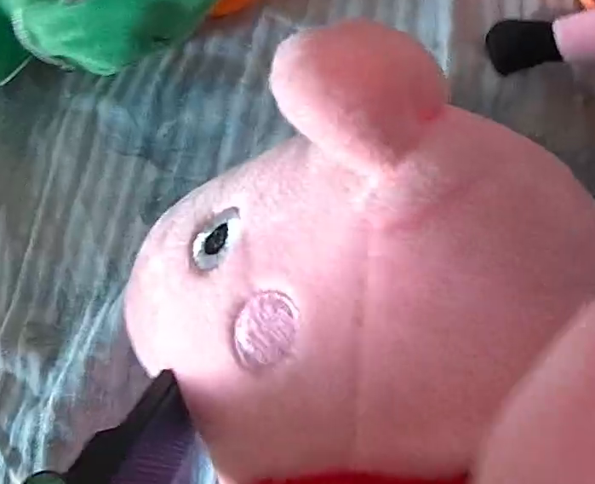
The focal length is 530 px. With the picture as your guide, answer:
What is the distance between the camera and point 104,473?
8.0 centimetres

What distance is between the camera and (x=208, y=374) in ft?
0.34

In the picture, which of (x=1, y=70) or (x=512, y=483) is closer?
(x=512, y=483)

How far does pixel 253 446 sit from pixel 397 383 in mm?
32

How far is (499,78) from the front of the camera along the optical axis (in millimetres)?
160

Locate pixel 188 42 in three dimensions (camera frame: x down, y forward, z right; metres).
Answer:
(-0.073, 0.182, -0.042)

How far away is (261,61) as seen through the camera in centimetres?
17.4

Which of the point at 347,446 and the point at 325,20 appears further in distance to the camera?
the point at 325,20

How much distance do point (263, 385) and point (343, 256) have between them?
0.093 feet

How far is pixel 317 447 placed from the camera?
3.48 inches

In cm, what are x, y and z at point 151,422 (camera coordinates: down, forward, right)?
(3.5, 9.5, -2.9)

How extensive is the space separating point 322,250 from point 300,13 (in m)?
0.12

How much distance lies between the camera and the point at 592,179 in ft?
0.48

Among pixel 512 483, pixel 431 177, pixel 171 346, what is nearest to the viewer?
pixel 512 483

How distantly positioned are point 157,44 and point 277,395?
112 mm

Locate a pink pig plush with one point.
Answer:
(382, 273)

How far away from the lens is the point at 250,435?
95mm

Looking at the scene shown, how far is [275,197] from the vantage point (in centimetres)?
10.1
